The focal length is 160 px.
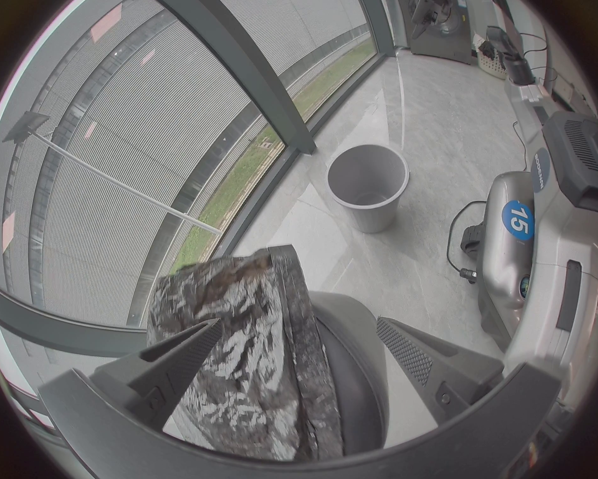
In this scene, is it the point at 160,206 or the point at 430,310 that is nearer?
the point at 430,310

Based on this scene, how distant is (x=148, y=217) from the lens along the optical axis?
21.25 inches

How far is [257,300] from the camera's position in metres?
0.15

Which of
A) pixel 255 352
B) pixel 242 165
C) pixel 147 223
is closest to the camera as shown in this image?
pixel 255 352

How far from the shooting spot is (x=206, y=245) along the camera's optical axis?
2.690ft

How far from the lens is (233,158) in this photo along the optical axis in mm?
708

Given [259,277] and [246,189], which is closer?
[259,277]

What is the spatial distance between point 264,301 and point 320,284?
48.6cm

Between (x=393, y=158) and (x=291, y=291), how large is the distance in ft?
1.54

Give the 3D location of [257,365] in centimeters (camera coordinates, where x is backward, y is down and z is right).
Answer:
(-11.8, 11.0, -3.6)

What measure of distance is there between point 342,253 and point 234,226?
1.947 ft

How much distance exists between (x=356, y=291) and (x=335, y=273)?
0.333ft

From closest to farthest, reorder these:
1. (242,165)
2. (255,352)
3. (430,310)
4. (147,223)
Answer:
1. (255,352)
2. (430,310)
3. (147,223)
4. (242,165)

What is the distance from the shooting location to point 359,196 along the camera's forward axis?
0.62 m

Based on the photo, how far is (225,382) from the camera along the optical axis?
11.5cm

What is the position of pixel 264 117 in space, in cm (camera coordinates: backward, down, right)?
(-70.3, -61.8, -17.4)

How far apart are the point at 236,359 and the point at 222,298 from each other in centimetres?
6.0

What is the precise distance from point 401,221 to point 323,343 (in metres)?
0.57

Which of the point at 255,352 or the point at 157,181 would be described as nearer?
the point at 255,352

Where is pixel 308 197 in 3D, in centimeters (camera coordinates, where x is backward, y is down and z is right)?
(-76.3, -20.0, 4.3)

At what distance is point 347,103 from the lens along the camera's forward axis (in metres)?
0.88

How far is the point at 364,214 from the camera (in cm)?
41.7

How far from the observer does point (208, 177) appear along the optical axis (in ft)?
2.18
